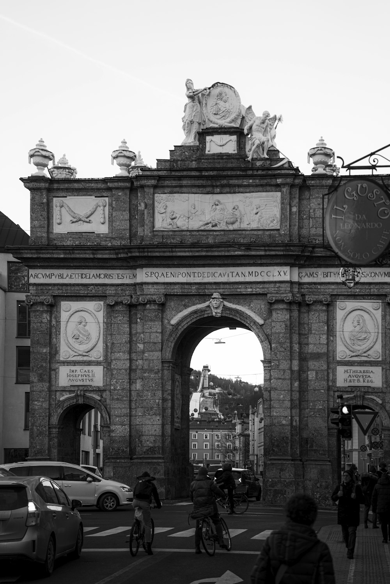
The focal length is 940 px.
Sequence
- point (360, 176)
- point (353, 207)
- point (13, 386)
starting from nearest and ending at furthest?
point (353, 207) → point (360, 176) → point (13, 386)

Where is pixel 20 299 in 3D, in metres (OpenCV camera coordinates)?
(-10.39, 0.43, 55.81)

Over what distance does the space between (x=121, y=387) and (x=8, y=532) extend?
25.7 m

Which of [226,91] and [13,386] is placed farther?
[13,386]

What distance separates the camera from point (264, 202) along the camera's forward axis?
135 feet

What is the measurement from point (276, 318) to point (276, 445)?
5432mm

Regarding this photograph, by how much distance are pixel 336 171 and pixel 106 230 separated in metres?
10.8

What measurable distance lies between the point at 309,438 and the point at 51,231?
1464 cm

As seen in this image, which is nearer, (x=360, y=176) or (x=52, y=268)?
(x=360, y=176)

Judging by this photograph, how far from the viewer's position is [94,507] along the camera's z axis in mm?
35219

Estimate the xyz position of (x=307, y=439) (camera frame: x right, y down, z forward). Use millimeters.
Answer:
(4805, 6343, 40188)

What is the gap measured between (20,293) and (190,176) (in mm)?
18726

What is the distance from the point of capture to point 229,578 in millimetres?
15969

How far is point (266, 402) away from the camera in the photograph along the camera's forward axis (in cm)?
4044

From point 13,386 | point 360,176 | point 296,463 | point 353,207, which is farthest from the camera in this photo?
point 13,386

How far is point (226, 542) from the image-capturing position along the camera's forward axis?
781 inches

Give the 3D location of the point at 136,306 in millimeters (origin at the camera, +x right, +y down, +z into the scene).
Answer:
(-2582, 665, 41531)

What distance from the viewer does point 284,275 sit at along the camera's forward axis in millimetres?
40656

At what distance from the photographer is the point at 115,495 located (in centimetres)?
3266

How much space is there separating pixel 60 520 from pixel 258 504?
23.4 meters

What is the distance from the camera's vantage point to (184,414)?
44438mm

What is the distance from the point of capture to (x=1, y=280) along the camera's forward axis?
5562cm

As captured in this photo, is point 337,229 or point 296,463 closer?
point 337,229
